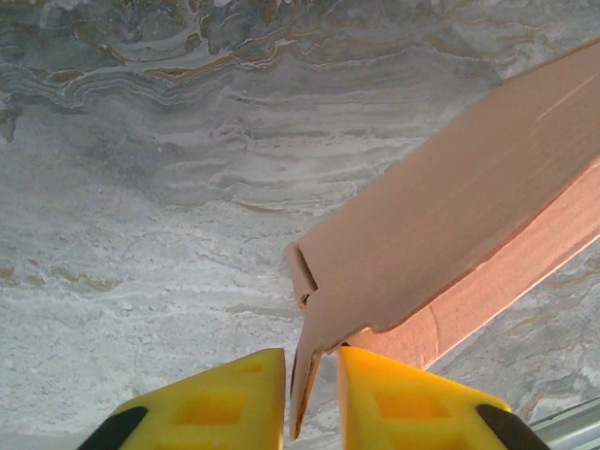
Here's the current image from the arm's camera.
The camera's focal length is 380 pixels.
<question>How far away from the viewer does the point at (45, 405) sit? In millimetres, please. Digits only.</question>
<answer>208</answer>
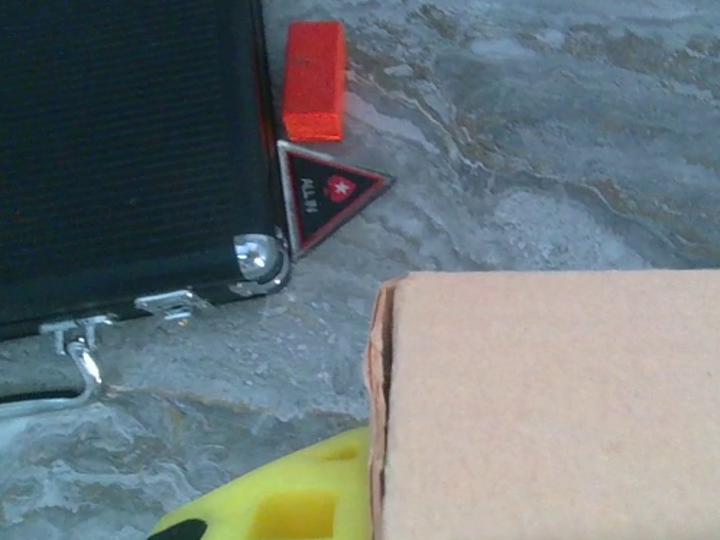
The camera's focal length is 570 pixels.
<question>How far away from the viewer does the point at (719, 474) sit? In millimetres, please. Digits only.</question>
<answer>51</answer>
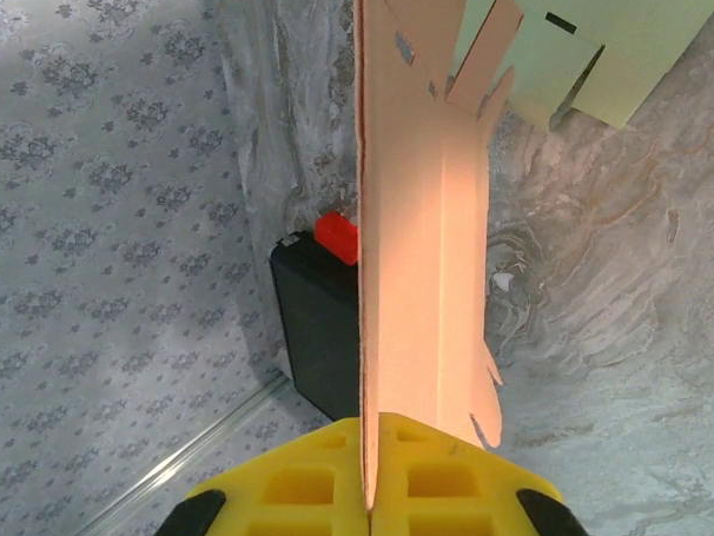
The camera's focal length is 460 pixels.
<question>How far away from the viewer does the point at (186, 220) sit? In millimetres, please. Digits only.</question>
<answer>651</answer>
